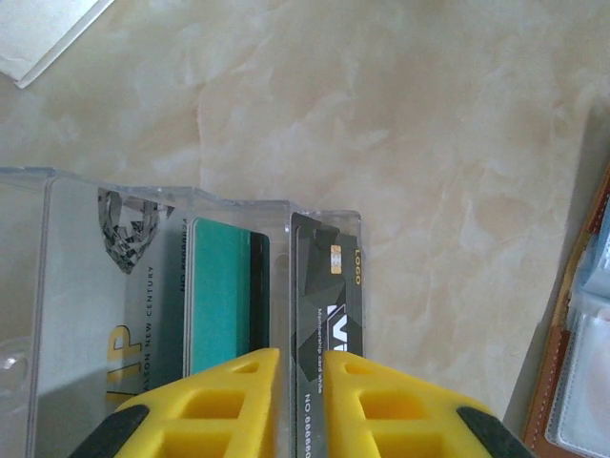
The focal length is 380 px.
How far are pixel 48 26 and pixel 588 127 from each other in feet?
0.853

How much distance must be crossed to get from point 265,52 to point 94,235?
13.6 cm

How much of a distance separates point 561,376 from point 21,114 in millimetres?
283

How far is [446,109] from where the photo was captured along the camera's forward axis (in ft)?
0.575

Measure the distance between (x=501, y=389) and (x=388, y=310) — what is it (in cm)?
5.8

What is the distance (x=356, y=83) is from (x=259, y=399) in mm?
157

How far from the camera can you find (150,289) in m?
0.107

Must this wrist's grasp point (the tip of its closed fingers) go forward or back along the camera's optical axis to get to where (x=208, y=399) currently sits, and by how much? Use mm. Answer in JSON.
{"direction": "back", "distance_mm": 23}

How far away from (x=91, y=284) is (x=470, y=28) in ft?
0.637

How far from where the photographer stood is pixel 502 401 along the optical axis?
0.159 meters

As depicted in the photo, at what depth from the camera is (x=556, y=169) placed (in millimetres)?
168

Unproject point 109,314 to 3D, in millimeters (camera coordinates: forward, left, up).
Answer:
(94, 48, -21)

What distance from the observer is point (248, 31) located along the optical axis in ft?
0.620

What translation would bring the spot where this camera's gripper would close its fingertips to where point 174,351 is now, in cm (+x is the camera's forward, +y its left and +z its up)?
(2.2, 3.9, -0.3)

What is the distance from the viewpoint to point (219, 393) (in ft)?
0.231

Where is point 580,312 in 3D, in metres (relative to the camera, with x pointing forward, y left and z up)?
(0.151, -0.115, -0.033)

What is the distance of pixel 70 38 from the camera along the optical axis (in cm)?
19.4

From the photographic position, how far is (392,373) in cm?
7.7

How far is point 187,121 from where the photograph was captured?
0.612 feet

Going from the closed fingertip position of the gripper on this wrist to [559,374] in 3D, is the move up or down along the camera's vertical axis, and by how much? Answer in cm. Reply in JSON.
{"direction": "down", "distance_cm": 2.4}

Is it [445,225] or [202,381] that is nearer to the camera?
[202,381]

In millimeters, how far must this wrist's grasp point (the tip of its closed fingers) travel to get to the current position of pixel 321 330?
40

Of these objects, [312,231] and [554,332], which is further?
[554,332]

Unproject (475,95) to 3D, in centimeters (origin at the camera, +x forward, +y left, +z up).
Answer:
(17.5, -8.3, 6.4)

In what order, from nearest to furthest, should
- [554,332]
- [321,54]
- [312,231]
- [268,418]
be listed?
[268,418], [312,231], [554,332], [321,54]

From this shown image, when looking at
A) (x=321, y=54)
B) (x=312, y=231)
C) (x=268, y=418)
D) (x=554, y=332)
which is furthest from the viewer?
(x=321, y=54)

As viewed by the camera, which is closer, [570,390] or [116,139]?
[570,390]
